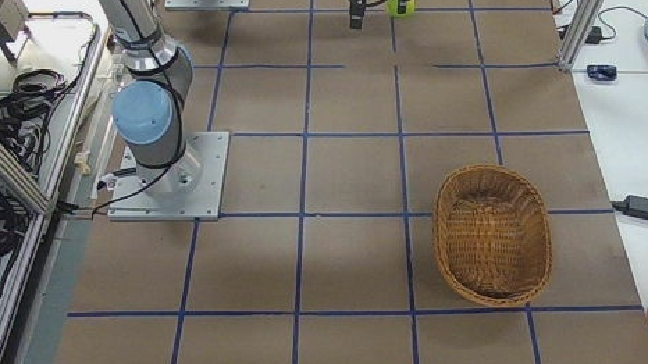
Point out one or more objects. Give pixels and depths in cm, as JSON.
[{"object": "wicker basket", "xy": [492, 231], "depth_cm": 113.6}, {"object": "small blue device", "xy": [595, 71], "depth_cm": 149.2}, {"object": "black power adapter", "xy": [633, 206], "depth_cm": 125.9}]
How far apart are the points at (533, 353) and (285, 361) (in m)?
0.49
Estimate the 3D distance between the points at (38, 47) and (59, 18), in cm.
19.6
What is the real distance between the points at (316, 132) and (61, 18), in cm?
197.1
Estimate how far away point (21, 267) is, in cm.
186.0
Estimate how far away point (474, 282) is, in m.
1.08
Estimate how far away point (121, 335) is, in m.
1.04
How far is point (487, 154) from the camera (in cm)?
126.4
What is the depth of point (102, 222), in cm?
117.7
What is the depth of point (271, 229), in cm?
116.2
